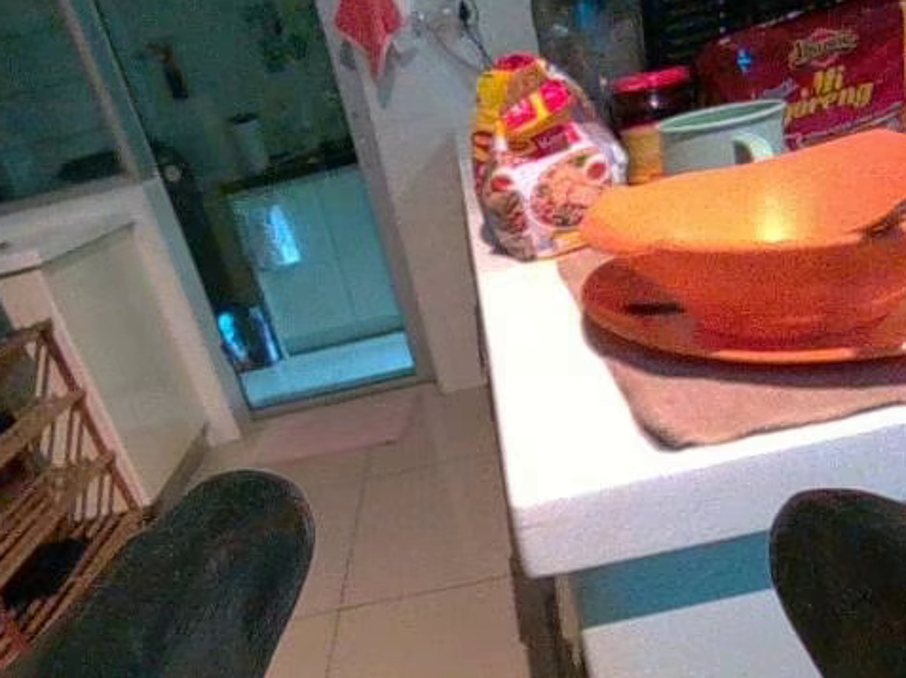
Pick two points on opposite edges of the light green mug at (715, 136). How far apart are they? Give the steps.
Physical span ≈ 7.5 cm
Edge pixels: (659, 146), (782, 125)
Apparent span = √((782 - 659)² + (146 - 125)²) = 125 px
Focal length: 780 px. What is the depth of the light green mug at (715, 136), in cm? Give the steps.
Depth = focal length · physical span / apparent span = 780 · 7.5 / 125 = 46.8 cm
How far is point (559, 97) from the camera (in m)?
0.553
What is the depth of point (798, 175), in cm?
40.9
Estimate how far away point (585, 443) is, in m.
0.304
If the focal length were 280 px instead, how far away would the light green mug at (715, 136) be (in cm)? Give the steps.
Depth = focal length · physical span / apparent span = 280 · 7.5 / 125 = 16.8 cm
